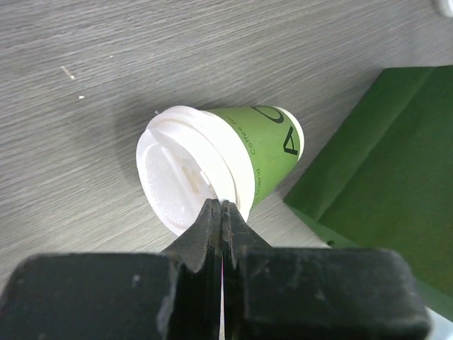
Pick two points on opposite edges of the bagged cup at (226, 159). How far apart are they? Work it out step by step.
Real size ≈ 13.0 cm
Edges: (140, 178), (303, 143)
Size in pixels = √((303 - 140)² + (178 - 143)²) = 167 px
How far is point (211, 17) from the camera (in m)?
0.228
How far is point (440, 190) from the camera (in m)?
0.210
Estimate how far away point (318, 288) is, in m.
0.032
